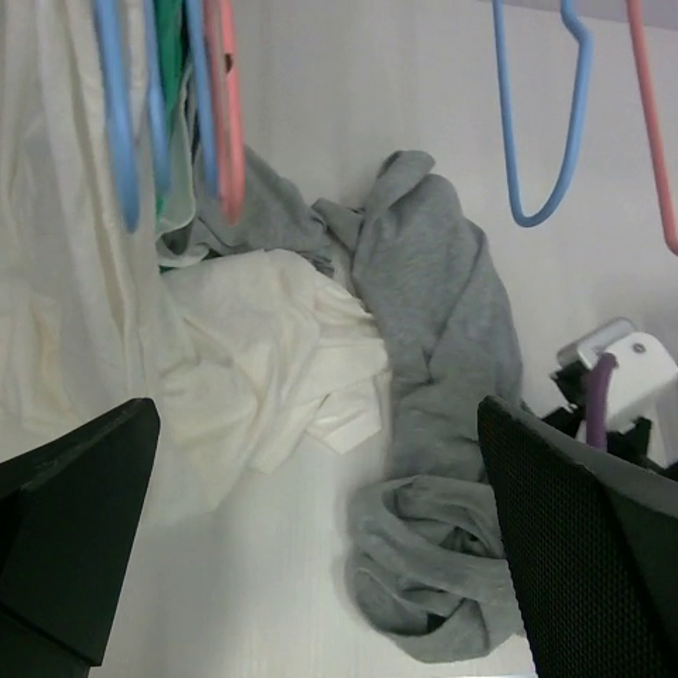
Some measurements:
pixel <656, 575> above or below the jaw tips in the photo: below
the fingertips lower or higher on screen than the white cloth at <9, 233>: lower
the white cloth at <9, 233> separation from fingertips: 33.4 centimeters
